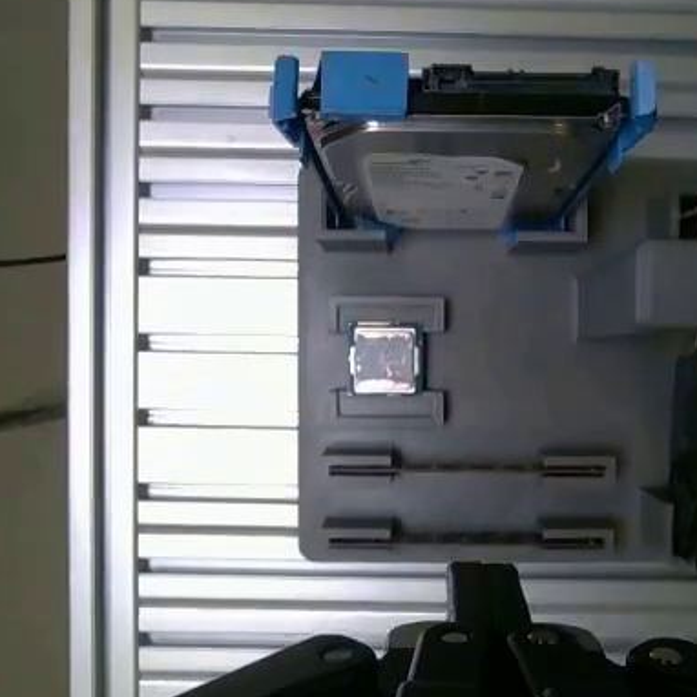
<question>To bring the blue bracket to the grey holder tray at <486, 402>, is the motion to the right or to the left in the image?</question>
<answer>right</answer>
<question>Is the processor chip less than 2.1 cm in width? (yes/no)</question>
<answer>No.</answer>
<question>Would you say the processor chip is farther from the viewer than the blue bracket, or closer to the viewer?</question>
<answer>farther</answer>
